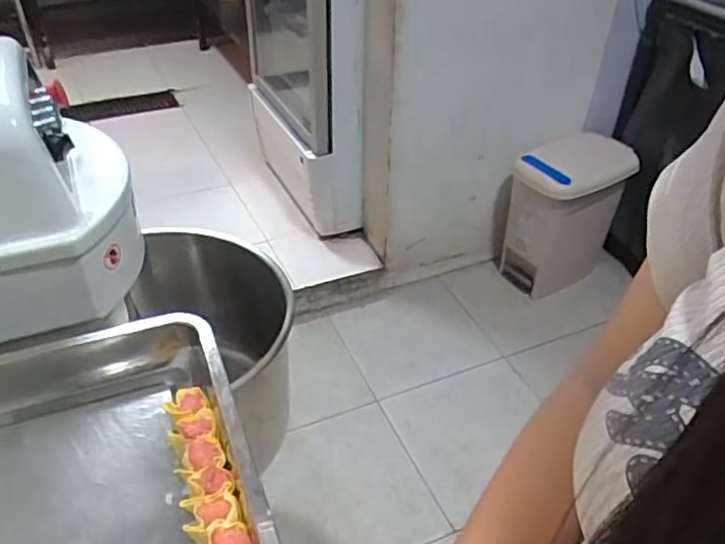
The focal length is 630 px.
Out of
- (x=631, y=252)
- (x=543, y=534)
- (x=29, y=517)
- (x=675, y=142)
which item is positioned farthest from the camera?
(x=631, y=252)

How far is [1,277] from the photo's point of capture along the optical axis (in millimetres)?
704

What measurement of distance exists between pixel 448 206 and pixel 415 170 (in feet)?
0.625

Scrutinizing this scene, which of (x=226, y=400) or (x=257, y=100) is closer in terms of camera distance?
(x=226, y=400)

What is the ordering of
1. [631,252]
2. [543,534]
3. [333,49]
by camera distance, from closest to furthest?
[543,534], [333,49], [631,252]

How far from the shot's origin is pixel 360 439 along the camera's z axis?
1.531 metres

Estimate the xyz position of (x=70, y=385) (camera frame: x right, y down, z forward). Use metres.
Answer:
(-0.289, 0.112, 0.626)

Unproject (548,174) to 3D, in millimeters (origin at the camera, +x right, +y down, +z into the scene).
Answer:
(492, -259, 1670)

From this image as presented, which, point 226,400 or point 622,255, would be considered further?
point 622,255

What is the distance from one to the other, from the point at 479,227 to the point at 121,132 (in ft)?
5.153

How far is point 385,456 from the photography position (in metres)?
1.509

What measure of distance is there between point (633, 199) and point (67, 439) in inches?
62.92

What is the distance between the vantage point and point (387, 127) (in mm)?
1571

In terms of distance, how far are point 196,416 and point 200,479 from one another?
0.232 feet

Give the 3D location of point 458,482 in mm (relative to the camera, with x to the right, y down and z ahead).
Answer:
(221, 486, 1459)

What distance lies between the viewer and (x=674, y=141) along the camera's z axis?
1688mm

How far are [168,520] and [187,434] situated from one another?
71mm

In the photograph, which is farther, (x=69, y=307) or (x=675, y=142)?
(x=675, y=142)

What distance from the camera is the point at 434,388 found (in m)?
1.650

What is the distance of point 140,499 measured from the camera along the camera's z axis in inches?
21.71

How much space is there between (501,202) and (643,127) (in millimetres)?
436

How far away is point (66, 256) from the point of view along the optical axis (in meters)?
0.719

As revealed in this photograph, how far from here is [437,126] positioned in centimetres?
165.0
